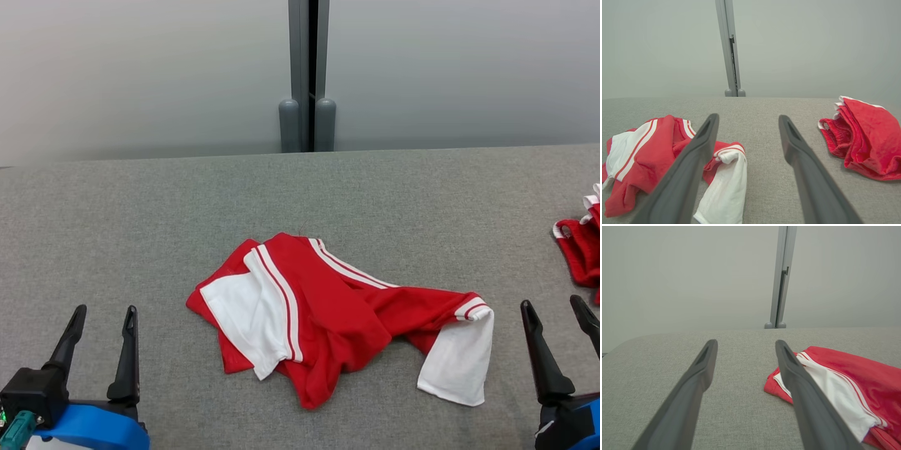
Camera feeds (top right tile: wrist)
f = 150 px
Operator: Distance between the red garment located at (876,143) and pixel (676,102) please
a: 49.2cm
b: 79.8cm
c: 30.3cm
Robot: a
Operator: Identify the one closer to the camera: the red garment located at (876,143) or pixel (860,94).
a: the red garment located at (876,143)
b: pixel (860,94)
Robot: a
Operator: Report the depth value at pixel (632,136).
a: 12.9cm
b: 27.4cm
c: 57.9cm
Robot: b
Operator: What's the distance to pixel (878,129) from the camera position?
a: 24.6cm
b: 12.1cm
Robot: a
Operator: For this image, is pixel (817,23) less than 30cm away from the camera?
a: No
b: Yes
Robot: a
